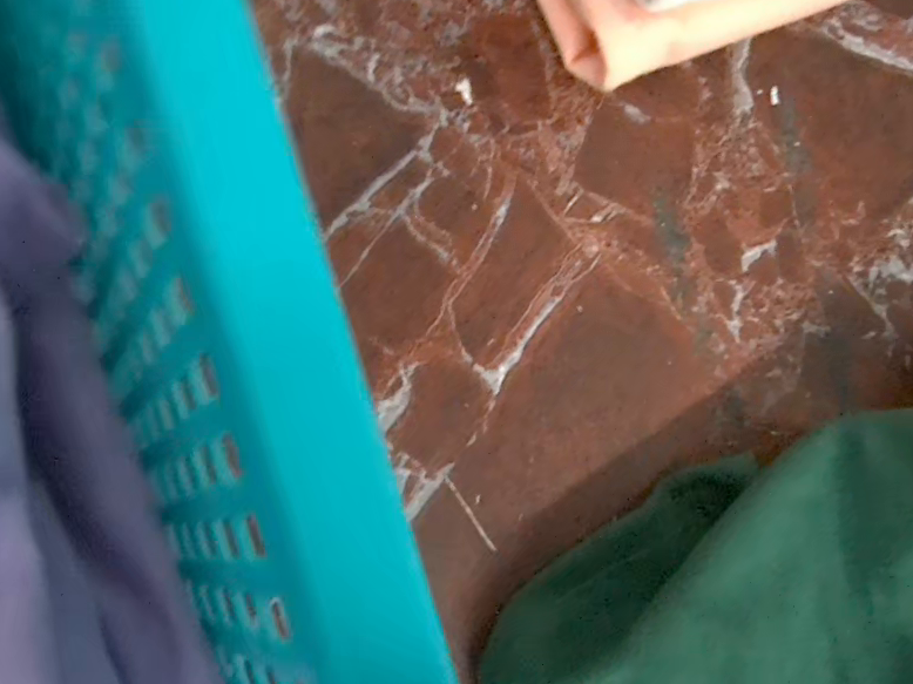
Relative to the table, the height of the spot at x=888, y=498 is 0.043 metres.
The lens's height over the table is 0.197 metres.
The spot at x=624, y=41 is 0.022 metres above the table.
